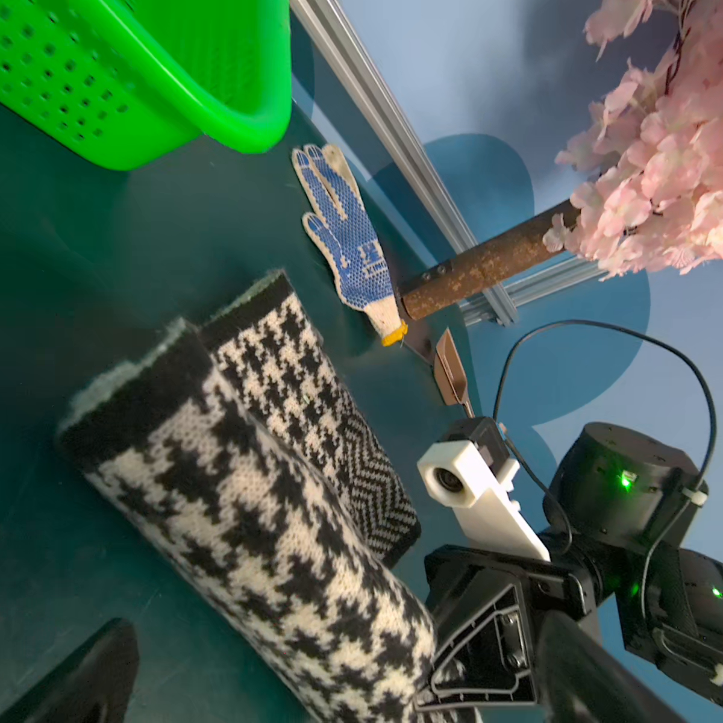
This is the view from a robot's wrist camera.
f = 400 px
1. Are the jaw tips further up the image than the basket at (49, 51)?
no
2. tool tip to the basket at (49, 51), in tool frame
0.113 m left, 0.126 m up, 0.134 m forward
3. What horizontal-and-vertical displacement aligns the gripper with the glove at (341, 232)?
0.005 m right, 0.032 m up
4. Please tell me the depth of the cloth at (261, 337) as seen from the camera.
0.233 m
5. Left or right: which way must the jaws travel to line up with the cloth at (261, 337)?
left
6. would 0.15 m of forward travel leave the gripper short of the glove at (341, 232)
yes
